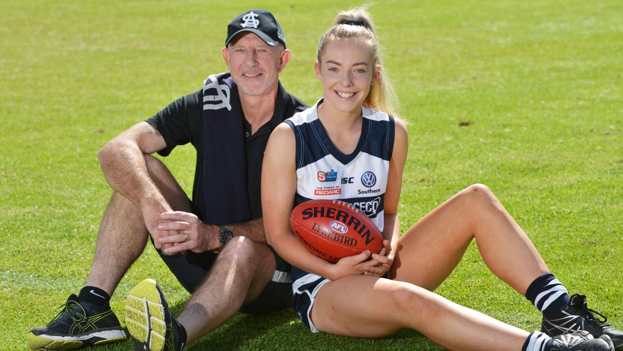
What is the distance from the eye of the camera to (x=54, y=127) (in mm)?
8461

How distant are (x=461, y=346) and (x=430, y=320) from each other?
0.58ft

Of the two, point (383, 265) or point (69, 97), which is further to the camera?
point (69, 97)

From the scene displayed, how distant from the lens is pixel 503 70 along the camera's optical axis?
11.1 metres

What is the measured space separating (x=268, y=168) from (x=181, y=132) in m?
0.91

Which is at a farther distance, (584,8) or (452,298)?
(584,8)

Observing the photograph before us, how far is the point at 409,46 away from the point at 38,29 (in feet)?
28.6

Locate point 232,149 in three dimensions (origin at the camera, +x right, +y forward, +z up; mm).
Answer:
(-460, 3920, 149)

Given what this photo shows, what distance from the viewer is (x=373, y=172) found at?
11.6 ft

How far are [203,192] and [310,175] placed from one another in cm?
86

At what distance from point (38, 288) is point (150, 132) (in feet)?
4.04

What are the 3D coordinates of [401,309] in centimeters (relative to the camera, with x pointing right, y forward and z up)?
(40, 301, -60)

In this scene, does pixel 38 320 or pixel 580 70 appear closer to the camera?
pixel 38 320

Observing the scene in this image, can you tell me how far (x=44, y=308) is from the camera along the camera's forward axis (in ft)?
13.0

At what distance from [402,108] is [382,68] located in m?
5.48

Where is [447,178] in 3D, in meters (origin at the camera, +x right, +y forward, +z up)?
(1.27, 6.29, -0.03)

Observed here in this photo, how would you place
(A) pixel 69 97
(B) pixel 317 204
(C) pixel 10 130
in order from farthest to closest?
(A) pixel 69 97 > (C) pixel 10 130 > (B) pixel 317 204

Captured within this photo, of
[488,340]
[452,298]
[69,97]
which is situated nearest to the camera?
[488,340]

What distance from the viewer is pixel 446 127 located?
800cm

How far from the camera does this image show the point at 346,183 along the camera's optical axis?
351 cm

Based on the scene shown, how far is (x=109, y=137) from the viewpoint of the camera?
26.1 ft

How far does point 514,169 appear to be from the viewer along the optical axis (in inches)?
253

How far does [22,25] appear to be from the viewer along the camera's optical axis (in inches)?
637
